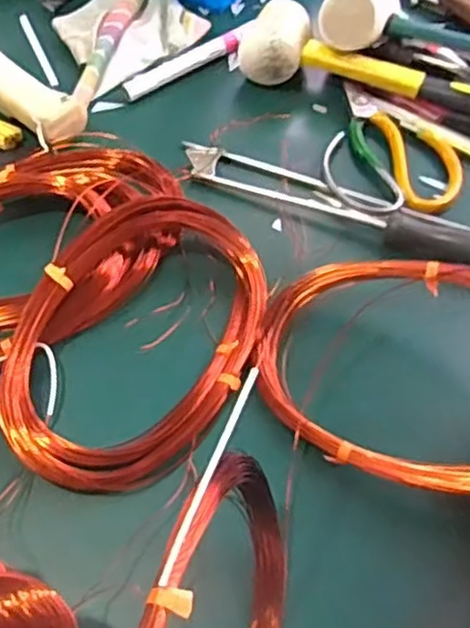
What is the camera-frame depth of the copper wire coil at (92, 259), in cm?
44.8
